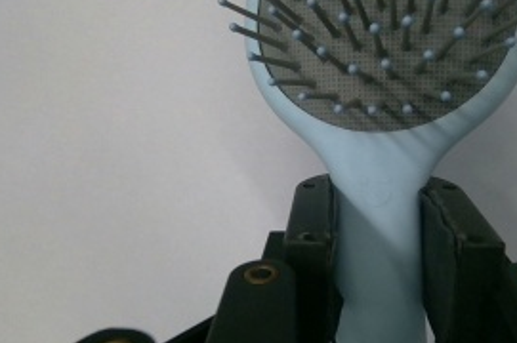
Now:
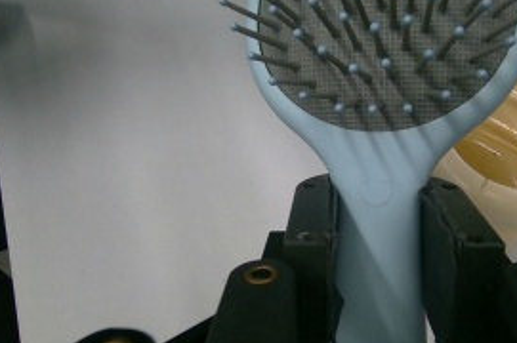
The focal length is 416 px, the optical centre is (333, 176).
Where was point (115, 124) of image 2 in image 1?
out of view
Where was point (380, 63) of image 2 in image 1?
moved
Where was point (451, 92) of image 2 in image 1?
moved
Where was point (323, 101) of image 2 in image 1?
moved
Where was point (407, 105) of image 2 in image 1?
moved
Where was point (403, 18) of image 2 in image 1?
moved
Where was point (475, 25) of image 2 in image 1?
moved
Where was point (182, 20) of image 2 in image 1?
out of view
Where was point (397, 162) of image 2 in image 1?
moved
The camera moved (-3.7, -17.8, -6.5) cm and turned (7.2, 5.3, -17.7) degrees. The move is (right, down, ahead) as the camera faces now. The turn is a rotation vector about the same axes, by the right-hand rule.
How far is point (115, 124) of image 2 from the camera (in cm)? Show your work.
In image 1: out of view, so can't triangulate
Depth by eye ≈ 32.8 cm
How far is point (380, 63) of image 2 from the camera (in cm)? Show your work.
In image 1: it moved, so can't triangulate
Depth by eye ≈ 8.4 cm
